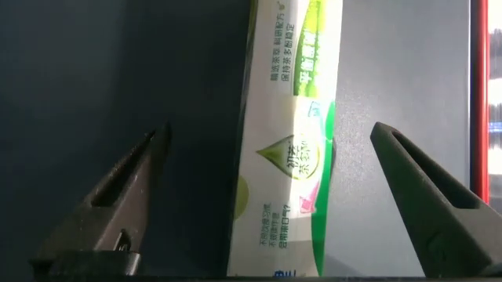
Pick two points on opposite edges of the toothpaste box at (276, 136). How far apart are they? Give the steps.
True span ≈ 3.4 cm
Endpoints: (243, 134), (332, 141)
Span in pixels = √((332 - 243)² + (141 - 134)²) = 89 px
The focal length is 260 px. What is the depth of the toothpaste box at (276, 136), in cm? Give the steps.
Depth = focal length · true span / span in pixels = 260 · 3.4 / 89 = 9.9 cm
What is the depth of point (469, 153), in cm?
16.2
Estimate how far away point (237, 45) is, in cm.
14.2
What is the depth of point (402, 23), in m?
0.159
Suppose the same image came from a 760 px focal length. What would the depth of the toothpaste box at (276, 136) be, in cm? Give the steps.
Depth = focal length · true span / span in pixels = 760 · 3.4 / 89 = 29.0 cm
